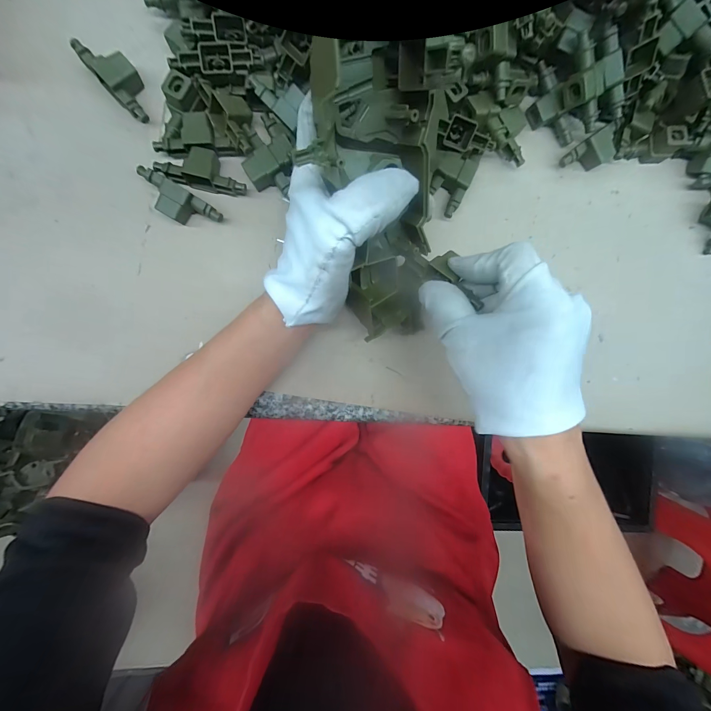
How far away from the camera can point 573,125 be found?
277 millimetres

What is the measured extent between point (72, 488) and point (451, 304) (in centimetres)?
27.0

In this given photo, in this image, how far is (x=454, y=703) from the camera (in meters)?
0.165

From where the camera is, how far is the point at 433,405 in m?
0.279

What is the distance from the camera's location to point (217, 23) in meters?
0.231

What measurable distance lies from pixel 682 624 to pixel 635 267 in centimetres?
156.1

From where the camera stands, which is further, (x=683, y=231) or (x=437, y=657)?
(x=683, y=231)

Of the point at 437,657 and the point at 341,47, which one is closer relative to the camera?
the point at 341,47

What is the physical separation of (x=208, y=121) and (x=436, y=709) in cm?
40.0

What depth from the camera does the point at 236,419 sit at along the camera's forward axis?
0.240 metres

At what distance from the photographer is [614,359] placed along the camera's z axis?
294 mm

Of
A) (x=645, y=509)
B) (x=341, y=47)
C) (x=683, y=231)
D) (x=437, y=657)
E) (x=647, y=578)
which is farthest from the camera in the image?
(x=647, y=578)

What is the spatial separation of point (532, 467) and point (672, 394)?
9.05 inches

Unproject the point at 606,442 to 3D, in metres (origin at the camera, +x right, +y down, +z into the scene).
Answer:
(0.661, 0.230, 0.826)

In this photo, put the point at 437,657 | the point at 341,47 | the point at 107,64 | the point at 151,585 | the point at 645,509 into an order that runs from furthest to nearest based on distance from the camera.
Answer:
the point at 645,509 → the point at 151,585 → the point at 107,64 → the point at 437,657 → the point at 341,47

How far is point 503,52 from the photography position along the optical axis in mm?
229

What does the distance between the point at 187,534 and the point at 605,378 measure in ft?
1.871

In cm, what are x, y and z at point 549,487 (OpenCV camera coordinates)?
(11.3, 7.7, 18.2)

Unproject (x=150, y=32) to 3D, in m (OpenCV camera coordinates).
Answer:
(-0.159, -0.251, 0.244)

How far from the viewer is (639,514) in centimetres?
76.6

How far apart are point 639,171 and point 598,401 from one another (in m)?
0.221

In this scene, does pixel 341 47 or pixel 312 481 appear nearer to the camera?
pixel 341 47

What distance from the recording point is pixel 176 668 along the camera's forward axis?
0.654ft
